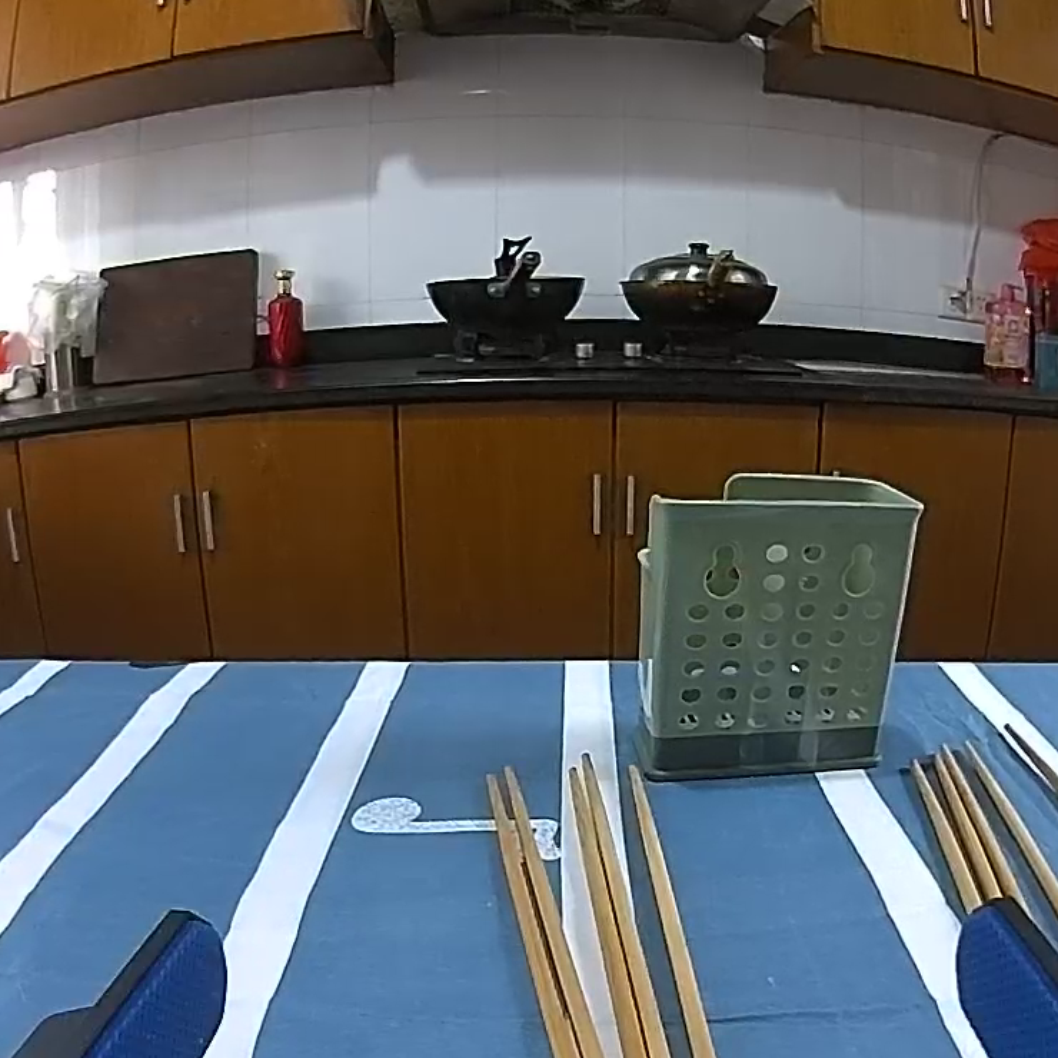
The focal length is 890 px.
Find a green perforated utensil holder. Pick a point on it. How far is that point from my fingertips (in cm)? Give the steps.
Where the fingertips would meet: pixel (590, 890), depth ≈ 13.1 cm
Green perforated utensil holder: pixel (774, 586), depth ≈ 40.8 cm
Forward = object depth - fingertip depth = 40.8 - 13.1 = 27.7 cm
Right of the fingertips ≈ 8.6 cm
Down from the fingertips ≈ -6.9 cm
Total distance = √(forward² + right² + down²) = √(27.7² + 8.6² + (-6.9)²) = 29.8 cm
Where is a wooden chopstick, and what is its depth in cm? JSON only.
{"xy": [654, 857], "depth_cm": 36.8}
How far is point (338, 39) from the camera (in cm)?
137.8
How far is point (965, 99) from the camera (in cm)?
162.7
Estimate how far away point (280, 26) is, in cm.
132.1
